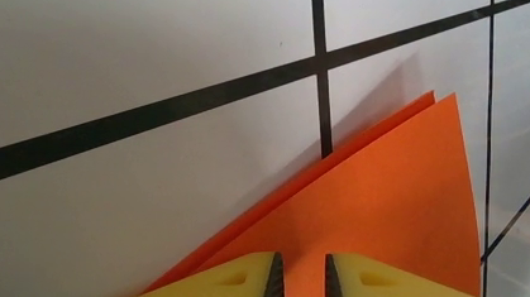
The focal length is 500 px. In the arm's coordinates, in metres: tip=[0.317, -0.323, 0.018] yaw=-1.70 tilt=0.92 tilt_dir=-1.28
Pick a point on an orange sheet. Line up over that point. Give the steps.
Orange sheet: at (195, 260)
Where the gripper would land: (263, 258)
Error right in the picture: about -0.017 m
Error up in the picture: about 0.006 m
Picture right, in the arm's axes = (cos(yaw), sin(yaw)) = (cos(-1.70), sin(-1.70)) = (-0.129, -0.992)
Picture up, in the arm's axes = (-sin(yaw), cos(yaw)) = (0.992, -0.129)
Move = error right * picture right + error up * picture up = -0.017 * (-0.129, -0.992) + 0.006 * (0.992, -0.129) = (0.008, 0.016) m
Goal = tip + move = (0.317, -0.323) + (0.008, 0.016) = (0.325, -0.307) m
Distance to move = sqrt(0.008^2 + 0.016^2) = 0.018 m
Already lined up (within 0.02 m)? 0.018 < 0.02, so yes
